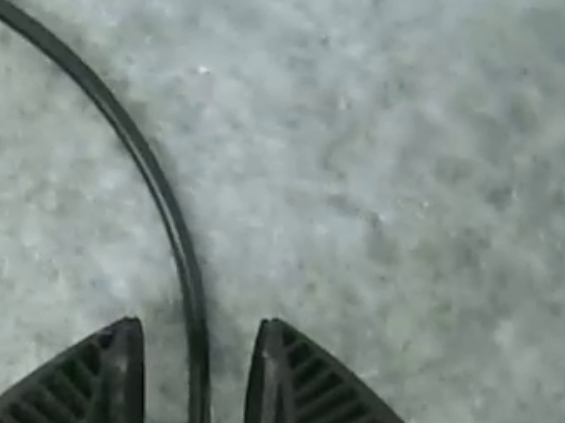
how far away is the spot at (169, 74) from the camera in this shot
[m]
0.123 m.
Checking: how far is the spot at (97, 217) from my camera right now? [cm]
12.2 cm.
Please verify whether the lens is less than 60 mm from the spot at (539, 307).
No.
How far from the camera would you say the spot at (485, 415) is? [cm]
14.2 cm.
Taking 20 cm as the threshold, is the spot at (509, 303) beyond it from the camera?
No.
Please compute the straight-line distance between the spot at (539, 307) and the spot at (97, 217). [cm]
8.1 cm.
